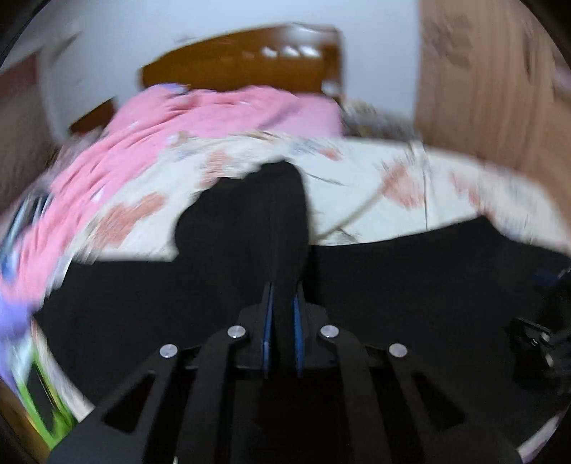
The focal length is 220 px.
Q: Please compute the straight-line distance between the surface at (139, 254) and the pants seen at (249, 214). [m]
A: 0.161
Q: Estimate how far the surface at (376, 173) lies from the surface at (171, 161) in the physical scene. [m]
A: 0.398
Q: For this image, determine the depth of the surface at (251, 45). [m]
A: 1.150
